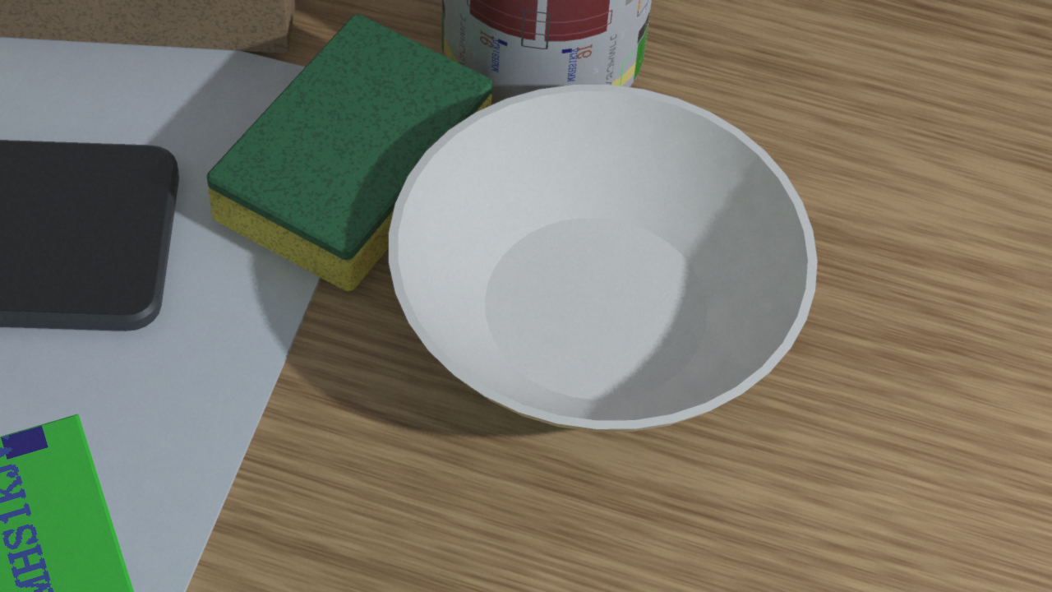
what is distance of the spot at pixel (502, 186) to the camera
The distance between the lens and the spot at pixel (502, 186) is 70.8cm.

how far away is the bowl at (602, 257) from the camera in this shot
From where the picture was taken, the bowl at (602, 257) is about 70.7cm away.

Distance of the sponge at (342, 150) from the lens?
The camera sees the sponge at (342, 150) at a depth of 70.1cm.

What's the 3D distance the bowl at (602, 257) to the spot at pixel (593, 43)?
Measured in 3D, the distance from the bowl at (602, 257) to the spot at pixel (593, 43) is 7.3cm.

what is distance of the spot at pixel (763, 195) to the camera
From where the picture was taken, the spot at pixel (763, 195) is about 69.3cm away.

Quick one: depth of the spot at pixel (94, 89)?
Relative to the camera, the spot at pixel (94, 89) sits at a depth of 74.3cm.

